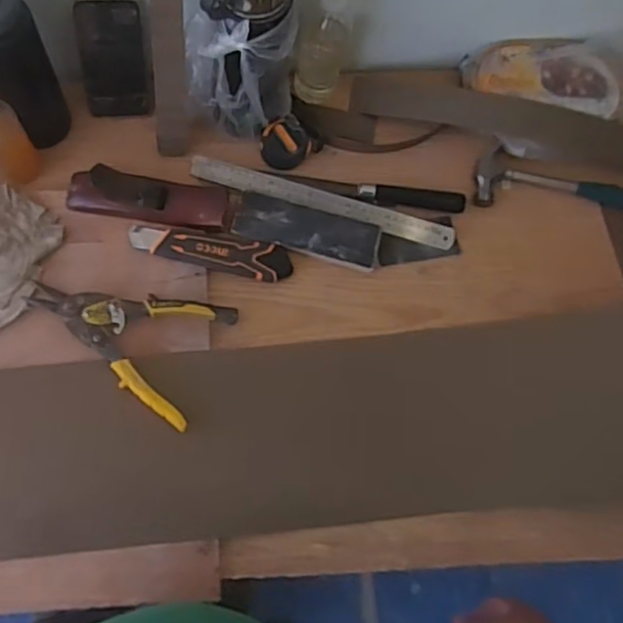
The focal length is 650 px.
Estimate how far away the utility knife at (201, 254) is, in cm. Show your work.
Opposite edges: (128, 237), (293, 267)
True span parallel to the image plane ≈ 20.2 cm
Apparent span = √((293 − 128)² + (267 − 237)²) = 168 px
Distance = focal length × true span / apparent span = 650 × 20.2 / 168 = 78.2 cm
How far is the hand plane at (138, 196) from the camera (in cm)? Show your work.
Opposite edges: (69, 184), (231, 210)
True span parallel to the image plane ≈ 20.1 cm
Apparent span = √((231 − 69)² + (210 − 184)²) = 164 px
Distance = focal length × true span / apparent span = 650 × 20.1 / 164 = 79.7 cm
